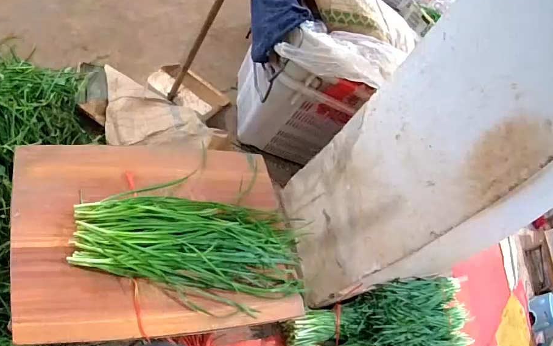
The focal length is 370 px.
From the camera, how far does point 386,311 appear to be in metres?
1.07

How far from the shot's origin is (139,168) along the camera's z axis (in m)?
0.70

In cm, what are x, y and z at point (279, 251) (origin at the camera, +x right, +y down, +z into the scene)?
(0.9, 15.5, 74.5)

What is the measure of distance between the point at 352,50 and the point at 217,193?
0.54 metres

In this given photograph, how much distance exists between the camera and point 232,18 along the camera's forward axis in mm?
1966

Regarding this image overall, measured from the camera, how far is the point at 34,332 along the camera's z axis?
0.44m

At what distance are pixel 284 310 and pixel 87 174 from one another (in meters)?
0.46

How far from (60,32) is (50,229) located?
3.489ft

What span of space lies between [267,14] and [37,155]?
766 mm

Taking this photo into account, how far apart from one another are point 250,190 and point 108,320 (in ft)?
1.36

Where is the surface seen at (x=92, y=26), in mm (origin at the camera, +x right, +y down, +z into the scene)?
(-703, -632, 1324)

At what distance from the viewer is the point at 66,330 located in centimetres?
47.8

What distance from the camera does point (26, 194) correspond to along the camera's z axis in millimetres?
546

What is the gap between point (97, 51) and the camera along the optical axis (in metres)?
1.26

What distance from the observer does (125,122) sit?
103.5 cm

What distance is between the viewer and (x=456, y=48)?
2.373ft

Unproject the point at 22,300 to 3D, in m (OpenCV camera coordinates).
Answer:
(-0.390, 0.197, 0.461)

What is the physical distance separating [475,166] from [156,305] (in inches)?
26.27
